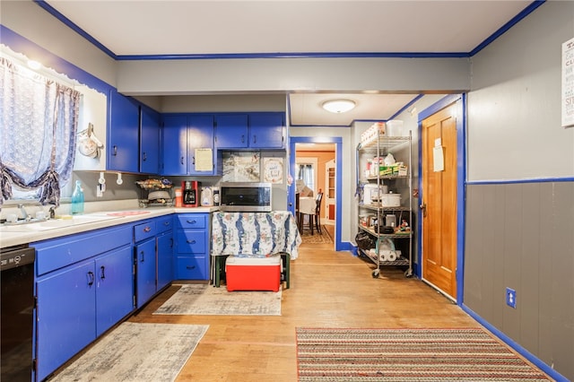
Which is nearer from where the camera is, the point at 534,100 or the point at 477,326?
the point at 534,100

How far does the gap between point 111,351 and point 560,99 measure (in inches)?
128

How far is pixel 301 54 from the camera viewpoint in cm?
239

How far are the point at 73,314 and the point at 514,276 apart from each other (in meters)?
2.90

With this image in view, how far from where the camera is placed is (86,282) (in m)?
1.67

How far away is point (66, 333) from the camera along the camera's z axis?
60.1 inches

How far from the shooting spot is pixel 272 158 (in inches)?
139

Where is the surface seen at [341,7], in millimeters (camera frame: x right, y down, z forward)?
(370, -1251, 1782)

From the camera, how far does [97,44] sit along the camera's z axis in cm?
227

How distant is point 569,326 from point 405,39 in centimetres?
222

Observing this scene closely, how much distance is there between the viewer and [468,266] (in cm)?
234

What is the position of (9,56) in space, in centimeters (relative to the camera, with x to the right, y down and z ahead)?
(-175, -85, 165)

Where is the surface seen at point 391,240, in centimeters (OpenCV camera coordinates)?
(142, 68, 355)

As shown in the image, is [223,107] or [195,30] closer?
[195,30]

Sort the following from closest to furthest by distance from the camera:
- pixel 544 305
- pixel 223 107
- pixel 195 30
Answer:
pixel 544 305 < pixel 195 30 < pixel 223 107

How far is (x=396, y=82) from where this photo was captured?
7.84 feet

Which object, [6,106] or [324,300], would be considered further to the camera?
[324,300]

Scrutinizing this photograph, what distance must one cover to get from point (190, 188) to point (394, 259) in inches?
110

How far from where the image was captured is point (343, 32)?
2.08 m

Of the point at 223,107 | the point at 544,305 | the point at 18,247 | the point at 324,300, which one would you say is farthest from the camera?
the point at 223,107

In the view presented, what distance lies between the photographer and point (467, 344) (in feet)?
6.19

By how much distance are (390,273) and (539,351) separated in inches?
74.0

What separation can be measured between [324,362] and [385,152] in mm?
3399
